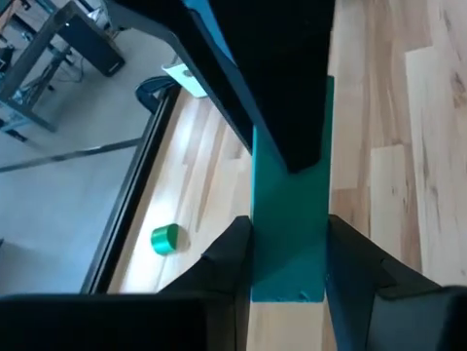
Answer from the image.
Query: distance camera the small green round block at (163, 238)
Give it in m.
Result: Looks like 0.43 metres.
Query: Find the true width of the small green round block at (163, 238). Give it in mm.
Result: It measures about 35 millimetres.
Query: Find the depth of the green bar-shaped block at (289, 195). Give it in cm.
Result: I'd estimate 10 centimetres.
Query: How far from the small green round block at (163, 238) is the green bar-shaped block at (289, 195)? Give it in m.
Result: Approximately 0.37 metres.
